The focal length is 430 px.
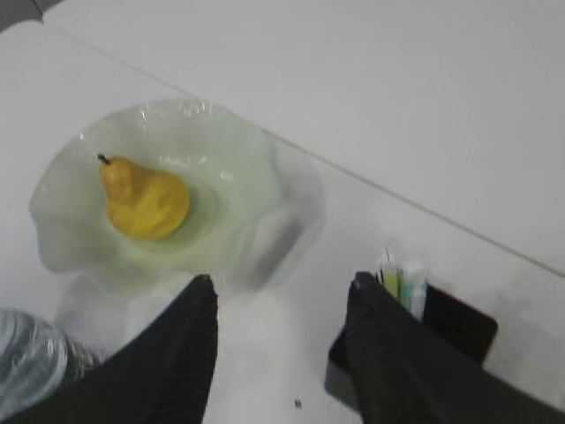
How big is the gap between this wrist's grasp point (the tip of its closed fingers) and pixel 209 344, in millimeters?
26

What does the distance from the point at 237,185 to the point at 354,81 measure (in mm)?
204

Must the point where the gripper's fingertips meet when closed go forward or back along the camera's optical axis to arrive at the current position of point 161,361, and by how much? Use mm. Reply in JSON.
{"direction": "back", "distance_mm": 45}

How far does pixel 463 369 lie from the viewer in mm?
74

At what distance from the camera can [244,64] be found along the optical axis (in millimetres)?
564

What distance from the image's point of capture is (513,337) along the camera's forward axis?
34.3 centimetres

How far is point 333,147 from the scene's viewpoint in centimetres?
47.0

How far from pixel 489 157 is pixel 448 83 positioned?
0.378ft

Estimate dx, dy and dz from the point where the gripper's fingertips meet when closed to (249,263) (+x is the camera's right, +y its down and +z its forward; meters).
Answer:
(-0.031, 0.037, 0.277)

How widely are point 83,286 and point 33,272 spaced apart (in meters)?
0.056

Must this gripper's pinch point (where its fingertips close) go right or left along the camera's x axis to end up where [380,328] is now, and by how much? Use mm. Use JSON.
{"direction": "right", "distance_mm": 21}

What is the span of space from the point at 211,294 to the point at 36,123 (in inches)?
20.66

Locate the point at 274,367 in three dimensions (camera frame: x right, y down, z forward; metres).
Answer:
(-0.008, 0.137, 0.345)

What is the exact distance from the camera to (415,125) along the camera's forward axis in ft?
1.566

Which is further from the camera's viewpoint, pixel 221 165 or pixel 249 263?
pixel 221 165

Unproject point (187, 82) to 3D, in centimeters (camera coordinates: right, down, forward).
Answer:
(-12.3, -14.3, 55.2)

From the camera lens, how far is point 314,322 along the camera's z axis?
362 mm

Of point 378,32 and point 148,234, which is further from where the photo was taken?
point 378,32

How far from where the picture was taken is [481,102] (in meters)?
0.489

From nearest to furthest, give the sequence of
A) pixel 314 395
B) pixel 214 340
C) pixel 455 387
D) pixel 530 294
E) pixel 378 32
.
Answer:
pixel 455 387
pixel 214 340
pixel 314 395
pixel 530 294
pixel 378 32

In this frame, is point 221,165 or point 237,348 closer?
point 237,348

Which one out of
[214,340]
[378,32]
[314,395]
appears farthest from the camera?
[378,32]

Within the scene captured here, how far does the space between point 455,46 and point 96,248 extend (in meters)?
0.477

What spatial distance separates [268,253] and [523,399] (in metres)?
0.342

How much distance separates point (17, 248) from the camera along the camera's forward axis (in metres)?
0.430

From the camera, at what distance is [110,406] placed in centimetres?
6.3

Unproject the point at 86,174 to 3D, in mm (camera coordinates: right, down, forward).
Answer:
(-194, -20, 426)
